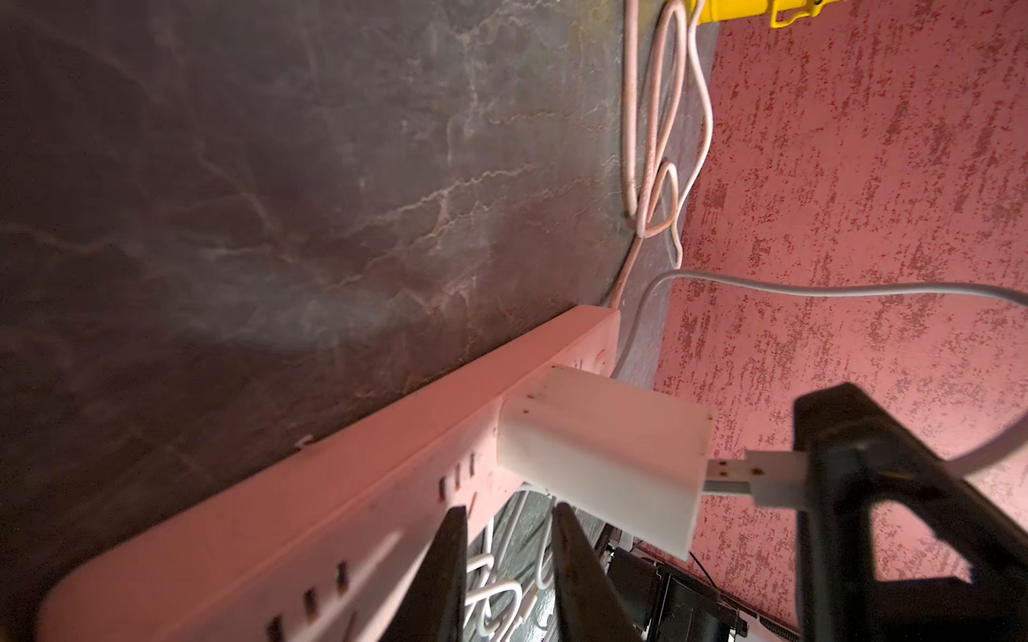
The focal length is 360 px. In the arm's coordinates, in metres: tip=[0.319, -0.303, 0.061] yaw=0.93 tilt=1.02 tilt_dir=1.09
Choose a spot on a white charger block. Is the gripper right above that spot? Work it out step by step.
White charger block: pixel (601, 461)
Spot straight below the gripper: (458, 494)
Error right in the image ~ 0.018 m
Error up in the image ~ 0.013 m
Image right, in the arm's axes = (cos(yaw), sin(yaw)) = (cos(0.93), sin(0.93)) = (0.598, 0.802)
Image up, in the arm's axes = (-sin(yaw), cos(yaw)) = (-0.802, 0.598)
Move = error right * image right + error up * image up = 0.018 * (0.598, 0.802) + 0.013 * (-0.802, 0.598) = (0.000, 0.022) m
New position = tip + move = (0.319, -0.303) + (0.000, 0.022) = (0.319, -0.281) m
Length of the move = sqrt(0.000**2 + 0.022**2) = 0.022 m
Lined up (within 0.02 m)? 0.022 >= 0.02, so no
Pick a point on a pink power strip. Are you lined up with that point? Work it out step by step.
Pink power strip: pixel (311, 501)
Spot straight below the gripper: (458, 494)
Error right in the image ~ -0.035 m
Error up in the image ~ 0.022 m
Image right, in the arm's axes = (cos(yaw), sin(yaw)) = (cos(0.93), sin(0.93)) = (0.598, 0.802)
Image up, in the arm's axes = (-sin(yaw), cos(yaw)) = (-0.802, 0.598)
Move = error right * image right + error up * image up = -0.035 * (0.598, 0.802) + 0.022 * (-0.802, 0.598) = (-0.039, -0.015) m
New position = tip + move = (0.319, -0.303) + (-0.039, -0.015) = (0.280, -0.318) m
Length of the move = sqrt((-0.039)**2 + (-0.015)**2) = 0.042 m
Lined up (within 0.02 m)? 0.042 >= 0.02, so no
